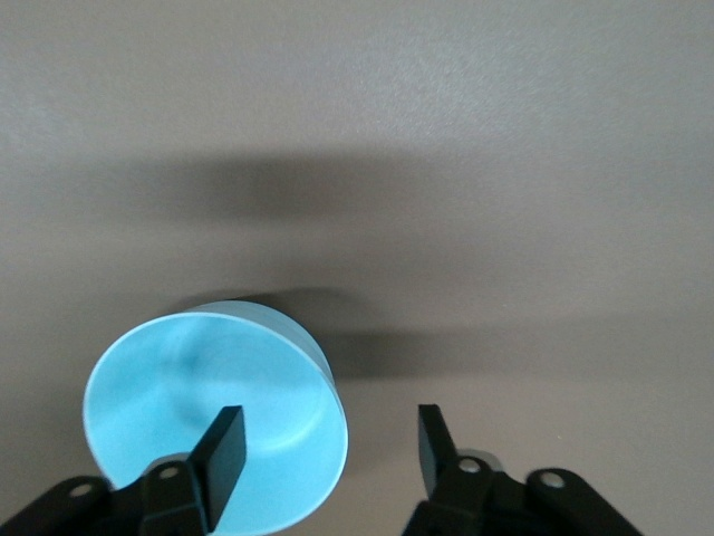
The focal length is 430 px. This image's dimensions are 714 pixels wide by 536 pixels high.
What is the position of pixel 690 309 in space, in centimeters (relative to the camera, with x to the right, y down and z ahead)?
(17.0, 2.1, 22.0)

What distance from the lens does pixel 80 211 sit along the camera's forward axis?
21.7 centimetres

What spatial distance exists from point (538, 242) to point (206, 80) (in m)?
0.176

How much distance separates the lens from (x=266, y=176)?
0.209 meters

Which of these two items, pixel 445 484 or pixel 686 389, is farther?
pixel 686 389

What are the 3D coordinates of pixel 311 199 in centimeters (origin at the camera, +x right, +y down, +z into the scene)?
(-2.3, -3.4, 21.1)

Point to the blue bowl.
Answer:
(212, 412)

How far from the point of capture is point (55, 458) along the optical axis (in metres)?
0.260

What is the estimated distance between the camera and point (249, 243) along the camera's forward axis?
8.61 inches

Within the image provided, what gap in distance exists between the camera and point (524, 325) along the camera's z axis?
0.226m

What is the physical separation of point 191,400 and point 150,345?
1.68 inches

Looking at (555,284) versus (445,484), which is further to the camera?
(555,284)

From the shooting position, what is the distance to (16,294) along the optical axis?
0.757 feet

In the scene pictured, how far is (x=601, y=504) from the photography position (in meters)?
0.096

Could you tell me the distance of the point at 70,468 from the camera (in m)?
0.261

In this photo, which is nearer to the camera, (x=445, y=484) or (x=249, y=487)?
(x=445, y=484)

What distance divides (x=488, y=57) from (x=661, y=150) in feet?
0.303

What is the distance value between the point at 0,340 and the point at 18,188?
8.9 centimetres
